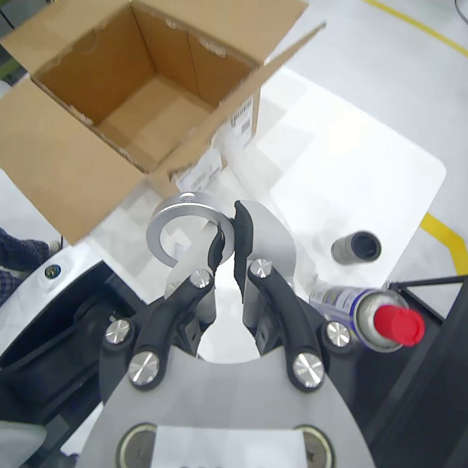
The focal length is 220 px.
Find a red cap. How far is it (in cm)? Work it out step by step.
Position in the image: (401, 325)
Edge pixels: (393, 339), (405, 307)
Size in pixels = √((405 - 393)² + (339 - 307)²) = 34 px
Real size ≈ 3.1 cm
Depth = focal length · real size / size in pixels = 220 · 3.1 / 34 = 20.1 cm
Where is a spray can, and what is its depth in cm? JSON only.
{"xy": [381, 318], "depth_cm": 20.7}
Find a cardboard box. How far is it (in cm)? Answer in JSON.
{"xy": [130, 88], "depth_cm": 49.5}
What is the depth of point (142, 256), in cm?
41.0
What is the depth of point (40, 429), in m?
0.443
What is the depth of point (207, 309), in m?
0.087
